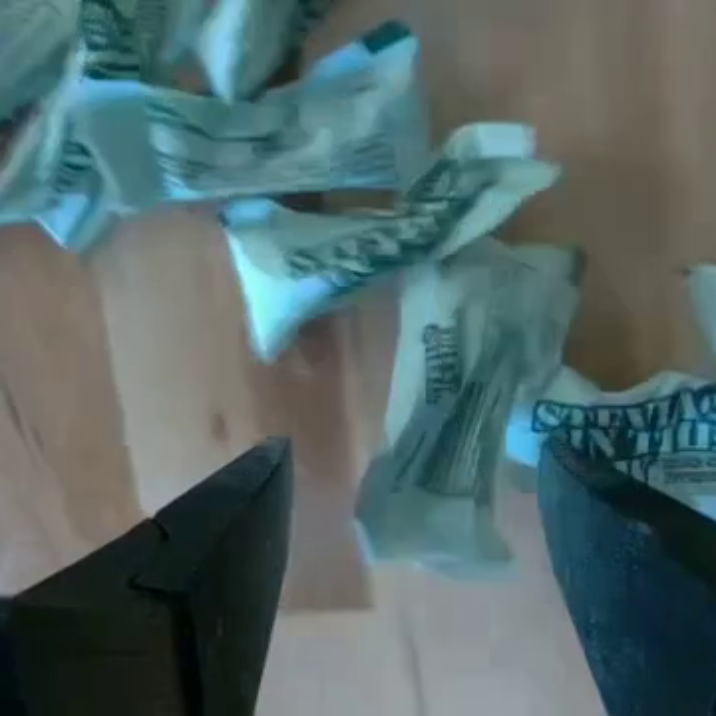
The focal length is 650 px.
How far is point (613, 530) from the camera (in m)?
0.081
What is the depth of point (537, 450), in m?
0.106
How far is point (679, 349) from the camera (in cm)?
11.4
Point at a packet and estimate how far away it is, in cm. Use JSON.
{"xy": [311, 257], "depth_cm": 10.8}
